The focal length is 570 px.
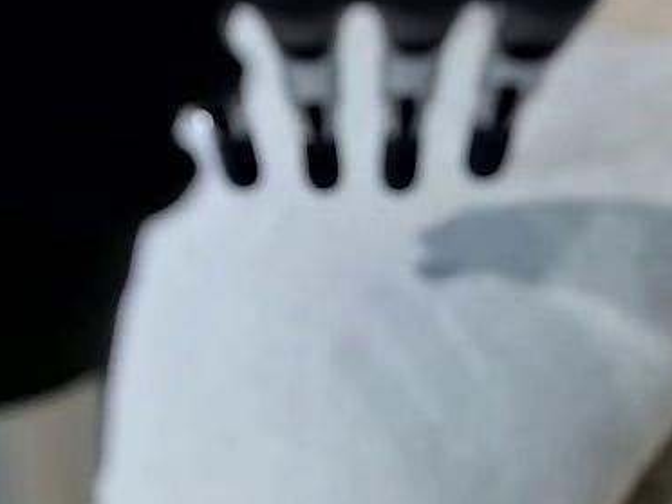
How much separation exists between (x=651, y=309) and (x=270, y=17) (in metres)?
0.140

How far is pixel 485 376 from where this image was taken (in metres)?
0.172

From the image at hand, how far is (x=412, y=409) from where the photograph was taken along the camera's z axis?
176 mm

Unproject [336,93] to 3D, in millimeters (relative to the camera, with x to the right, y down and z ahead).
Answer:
(0, -34, 123)

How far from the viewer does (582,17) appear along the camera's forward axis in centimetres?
8.0

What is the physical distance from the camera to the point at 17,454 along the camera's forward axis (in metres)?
0.069

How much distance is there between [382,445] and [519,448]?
0.042 metres

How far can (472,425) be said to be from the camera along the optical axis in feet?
0.549

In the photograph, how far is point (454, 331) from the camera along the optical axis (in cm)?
18.1

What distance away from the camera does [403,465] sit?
0.561 feet

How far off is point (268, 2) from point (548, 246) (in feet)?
0.460

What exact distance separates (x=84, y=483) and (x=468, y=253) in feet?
0.479

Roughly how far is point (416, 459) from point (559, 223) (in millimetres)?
91

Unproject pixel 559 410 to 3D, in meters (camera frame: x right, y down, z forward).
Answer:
(0.066, 0.047, 0.162)

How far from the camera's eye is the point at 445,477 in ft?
0.542

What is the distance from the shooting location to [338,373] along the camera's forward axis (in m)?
0.192

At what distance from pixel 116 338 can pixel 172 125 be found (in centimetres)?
2.9

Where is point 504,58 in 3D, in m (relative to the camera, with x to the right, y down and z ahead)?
(0.031, -0.035, 0.105)
